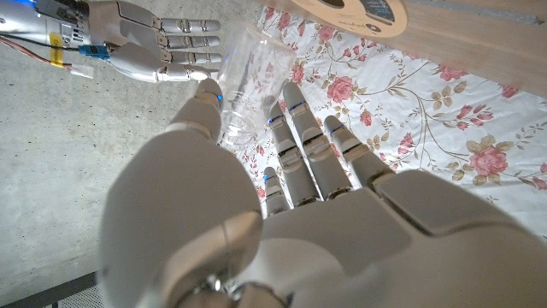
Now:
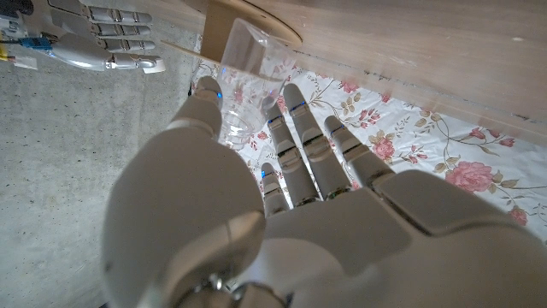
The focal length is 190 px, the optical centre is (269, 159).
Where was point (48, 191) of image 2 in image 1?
[108, 139]
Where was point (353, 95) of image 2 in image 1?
[454, 84]
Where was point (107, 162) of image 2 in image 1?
[159, 123]
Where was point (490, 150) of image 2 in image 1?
out of view
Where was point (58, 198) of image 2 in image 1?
[115, 147]
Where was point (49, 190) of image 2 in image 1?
[109, 138]
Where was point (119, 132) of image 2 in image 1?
[174, 96]
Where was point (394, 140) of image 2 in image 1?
[511, 152]
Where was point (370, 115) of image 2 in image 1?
[476, 114]
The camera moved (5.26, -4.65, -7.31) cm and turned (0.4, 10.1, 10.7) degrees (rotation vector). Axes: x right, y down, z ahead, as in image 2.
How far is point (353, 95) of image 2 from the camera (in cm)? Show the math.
Match in image 1: (454, 84)
Lens distortion: small, but non-square pixels can throw off triangulation
Depth by eye ≈ 58.5 cm
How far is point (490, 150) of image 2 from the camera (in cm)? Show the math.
Match in image 1: out of view, so can't triangulate
Depth by eye ≈ 45.3 cm
